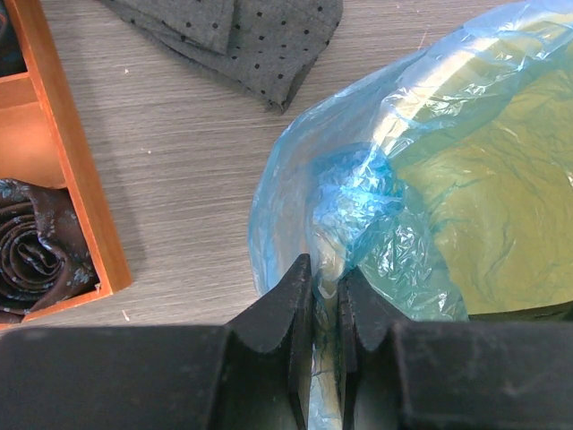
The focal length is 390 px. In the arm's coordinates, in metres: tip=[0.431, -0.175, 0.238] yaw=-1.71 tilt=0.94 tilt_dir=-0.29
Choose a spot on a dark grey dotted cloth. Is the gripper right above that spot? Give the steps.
Dark grey dotted cloth: pixel (256, 40)
Going straight down, the gripper lands at: (282, 247)
Error right in the image ≈ -0.027 m
Error up in the image ≈ 0.177 m
Image right, in the arm's axes = (cos(yaw), sin(yaw)) = (cos(-1.71), sin(-1.71)) = (-0.139, -0.990)
Image up, in the arm's axes = (-sin(yaw), cos(yaw)) = (0.990, -0.139)
Move = error right * image right + error up * image up = -0.027 * (-0.139, -0.990) + 0.177 * (0.990, -0.139) = (0.179, 0.002) m
Goal = tip + move = (0.431, -0.175) + (0.179, 0.002) = (0.610, -0.173) m
Length of the move = sqrt(0.179^2 + 0.002^2) = 0.179 m
Lined up (within 0.02 m)? 0.179 >= 0.02, so no
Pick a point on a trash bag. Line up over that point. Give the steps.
Trash bag: pixel (464, 178)
Going straight down, the gripper lands at: (282, 247)
Error right in the image ≈ 0.148 m
Error up in the image ≈ 0.059 m
Image right, in the arm's axes = (cos(yaw), sin(yaw)) = (cos(-1.71), sin(-1.71)) = (-0.139, -0.990)
Image up, in the arm's axes = (-sin(yaw), cos(yaw)) = (0.990, -0.139)
Move = error right * image right + error up * image up = 0.148 * (-0.139, -0.990) + 0.059 * (0.990, -0.139) = (0.038, -0.155) m
Goal = tip + move = (0.431, -0.175) + (0.038, -0.155) = (0.469, -0.330) m
Length of the move = sqrt(0.038^2 + (-0.155)^2) = 0.160 m
Lined up already (within 0.02 m)? 0.160 >= 0.02, so no
